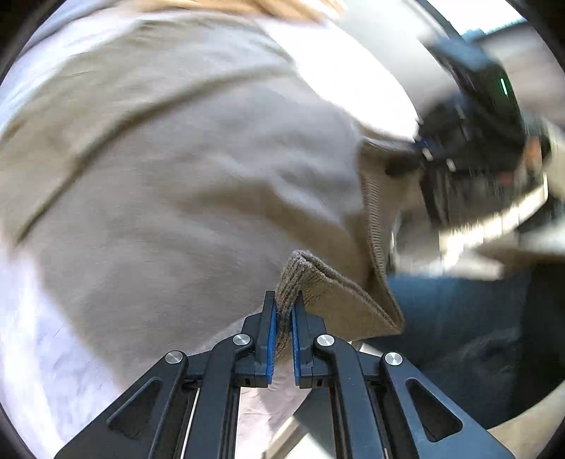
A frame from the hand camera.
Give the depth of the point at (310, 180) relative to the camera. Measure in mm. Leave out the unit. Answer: 220
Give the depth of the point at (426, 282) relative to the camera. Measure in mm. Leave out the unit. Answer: 284
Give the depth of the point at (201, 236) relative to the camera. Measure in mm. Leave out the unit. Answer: 173
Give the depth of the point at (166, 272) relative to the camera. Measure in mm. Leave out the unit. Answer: 156
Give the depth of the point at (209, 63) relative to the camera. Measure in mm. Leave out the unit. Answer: 204
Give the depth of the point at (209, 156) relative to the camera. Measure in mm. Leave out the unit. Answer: 186
